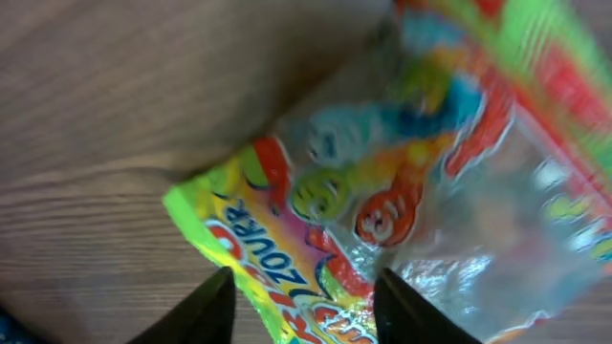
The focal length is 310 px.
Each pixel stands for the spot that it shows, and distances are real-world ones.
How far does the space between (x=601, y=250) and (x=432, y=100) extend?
0.338 feet

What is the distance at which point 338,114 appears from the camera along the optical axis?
0.109 meters

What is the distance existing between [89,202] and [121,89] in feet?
0.249

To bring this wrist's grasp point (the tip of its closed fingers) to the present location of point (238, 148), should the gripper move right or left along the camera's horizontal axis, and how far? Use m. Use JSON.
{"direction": "left", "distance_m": 0.030}

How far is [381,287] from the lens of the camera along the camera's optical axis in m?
0.086

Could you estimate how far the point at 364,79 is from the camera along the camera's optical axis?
0.117 metres

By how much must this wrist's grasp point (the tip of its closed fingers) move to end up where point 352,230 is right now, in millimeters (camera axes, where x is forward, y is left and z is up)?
(25, -19, 12)

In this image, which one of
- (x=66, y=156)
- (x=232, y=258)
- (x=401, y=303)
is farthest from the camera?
(x=66, y=156)

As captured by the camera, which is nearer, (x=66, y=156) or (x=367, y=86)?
(x=367, y=86)

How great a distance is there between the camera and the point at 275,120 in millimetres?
139

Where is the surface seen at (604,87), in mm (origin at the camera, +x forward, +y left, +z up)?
(109, -107, 30)

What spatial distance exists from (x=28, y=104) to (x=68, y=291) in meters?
0.134

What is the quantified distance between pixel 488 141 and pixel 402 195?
0.038 m

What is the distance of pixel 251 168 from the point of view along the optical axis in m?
0.118

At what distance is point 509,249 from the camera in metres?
0.135

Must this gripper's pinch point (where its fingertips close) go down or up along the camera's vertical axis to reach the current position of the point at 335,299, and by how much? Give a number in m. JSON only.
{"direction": "down", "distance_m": 0.021}

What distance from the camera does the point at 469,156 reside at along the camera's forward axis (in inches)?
4.60

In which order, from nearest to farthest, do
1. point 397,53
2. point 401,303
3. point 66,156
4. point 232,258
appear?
1. point 401,303
2. point 397,53
3. point 232,258
4. point 66,156

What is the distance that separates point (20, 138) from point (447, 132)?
8.48 inches

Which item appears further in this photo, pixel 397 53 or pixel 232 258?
pixel 232 258

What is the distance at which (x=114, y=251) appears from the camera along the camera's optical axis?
191mm

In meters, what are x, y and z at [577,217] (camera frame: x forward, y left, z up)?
(0.126, -0.113, -0.019)

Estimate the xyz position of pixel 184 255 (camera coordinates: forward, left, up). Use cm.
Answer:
(18.1, 7.0, -5.0)

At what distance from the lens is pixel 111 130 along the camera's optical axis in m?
0.156

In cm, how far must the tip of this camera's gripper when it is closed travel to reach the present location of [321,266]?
3.3

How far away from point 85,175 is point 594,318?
270 mm
